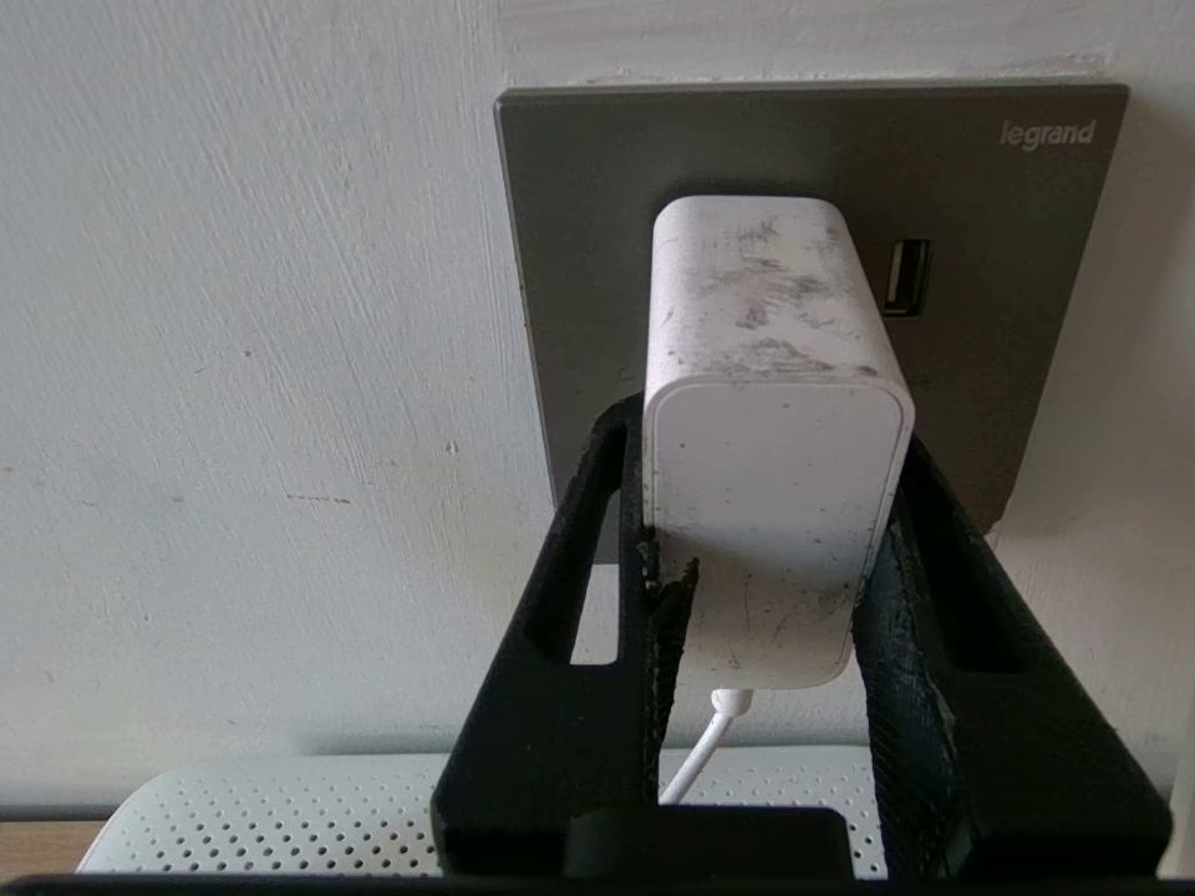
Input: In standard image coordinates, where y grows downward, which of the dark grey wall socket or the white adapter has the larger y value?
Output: the white adapter
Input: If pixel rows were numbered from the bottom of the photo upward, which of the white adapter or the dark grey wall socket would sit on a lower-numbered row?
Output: the white adapter
